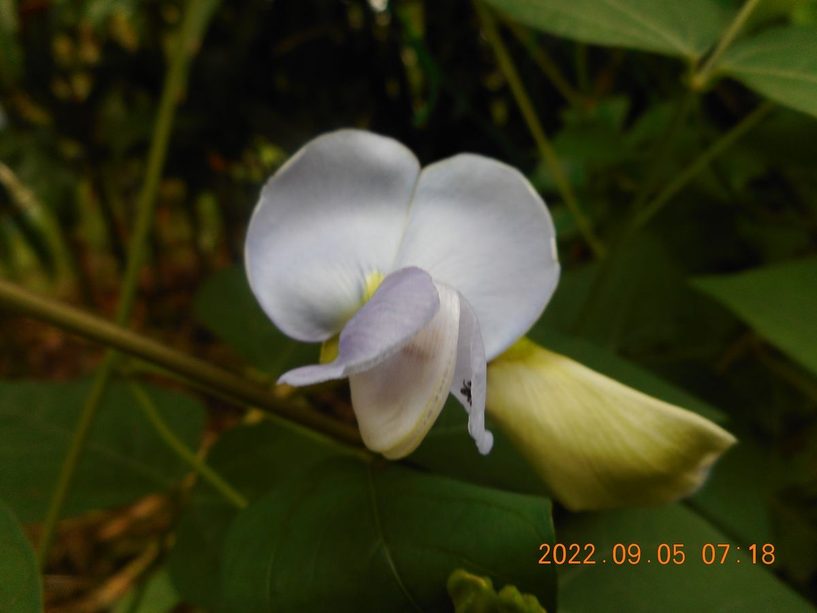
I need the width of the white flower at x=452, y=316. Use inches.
Roughly 1.0 in
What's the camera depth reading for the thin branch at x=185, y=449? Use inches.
Roughly 3.5 in
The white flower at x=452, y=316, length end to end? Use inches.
Roughly 1.8 in
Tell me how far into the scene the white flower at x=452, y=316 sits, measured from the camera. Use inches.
Roughly 2.4 in
